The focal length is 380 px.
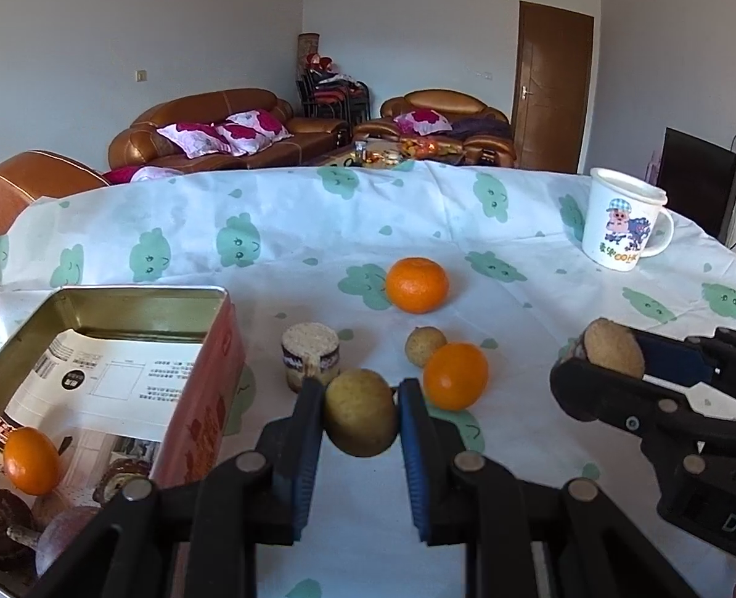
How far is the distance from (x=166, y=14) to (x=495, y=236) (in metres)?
3.149

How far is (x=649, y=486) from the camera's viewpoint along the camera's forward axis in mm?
145

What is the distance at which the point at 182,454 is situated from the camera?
0.423 feet

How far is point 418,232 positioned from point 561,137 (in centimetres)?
426.8

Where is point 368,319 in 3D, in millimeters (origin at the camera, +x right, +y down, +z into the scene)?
(0, 14, 271)

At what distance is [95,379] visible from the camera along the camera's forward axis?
7.72 inches

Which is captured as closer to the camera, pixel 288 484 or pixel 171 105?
pixel 288 484

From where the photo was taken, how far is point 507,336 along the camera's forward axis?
0.256 meters

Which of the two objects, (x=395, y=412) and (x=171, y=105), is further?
(x=171, y=105)

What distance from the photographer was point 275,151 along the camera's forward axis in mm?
2515

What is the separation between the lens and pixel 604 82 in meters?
2.932

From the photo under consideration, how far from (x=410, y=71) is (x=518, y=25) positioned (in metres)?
1.379

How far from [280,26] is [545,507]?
4570mm

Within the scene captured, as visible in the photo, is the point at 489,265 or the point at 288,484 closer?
the point at 288,484

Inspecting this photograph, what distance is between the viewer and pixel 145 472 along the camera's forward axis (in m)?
0.149

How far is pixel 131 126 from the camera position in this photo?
206.9cm

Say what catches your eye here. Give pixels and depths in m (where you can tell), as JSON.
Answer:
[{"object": "open pink rectangular metal tin", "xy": [198, 417], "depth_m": 0.149}, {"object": "small round brownish-yellow fruit", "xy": [360, 411], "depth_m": 0.102}, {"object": "small orange mandarin", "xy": [31, 460]}, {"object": "smaller brownish fruit", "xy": [425, 345], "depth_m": 0.218}]

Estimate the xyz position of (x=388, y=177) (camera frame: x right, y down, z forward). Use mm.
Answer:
(22, -132, 397)
